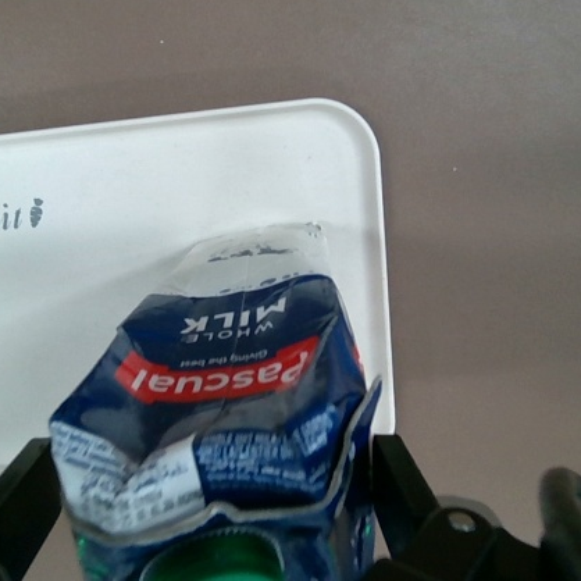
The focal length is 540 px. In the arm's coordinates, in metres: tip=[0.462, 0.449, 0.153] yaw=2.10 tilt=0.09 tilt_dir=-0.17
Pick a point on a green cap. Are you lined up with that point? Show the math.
Green cap: pixel (225, 553)
Spot straight below the gripper: (246, 306)
Gap right in the picture: about 0.008 m (measured parallel to the ground, though from here the point appears left of the landing spot)
Gap up in the picture: about 0.012 m (measured parallel to the ground, though from here the point appears below the landing spot)
Picture right, in the arm's axes = (cos(yaw), sin(yaw)) = (cos(2.10), sin(2.10)) = (-0.505, 0.863)
Picture up, in the arm's axes = (-sin(yaw), cos(yaw)) = (-0.863, -0.505)
Move = gap right * picture right + gap up * picture up = 0.008 * (-0.505, 0.863) + 0.012 * (-0.863, -0.505) = (-0.014, 0.001) m
Goal = tip + move = (0.462, 0.449) + (-0.014, 0.001) = (0.448, 0.450) m
Distance to move = sqrt((-0.014)^2 + 0.001^2) = 0.014 m
Lined up (within 0.02 m)? 0.014 < 0.02, so yes
